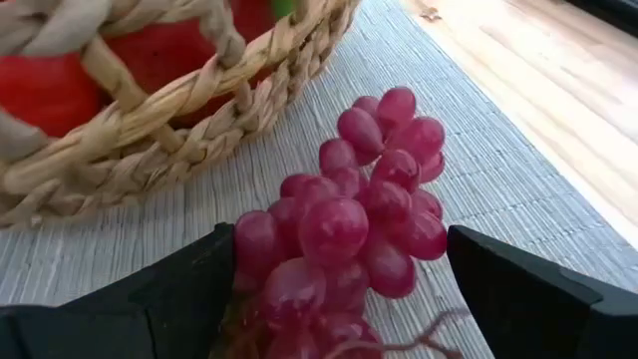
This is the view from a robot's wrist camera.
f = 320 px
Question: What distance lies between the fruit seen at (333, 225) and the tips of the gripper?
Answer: 2.3 cm

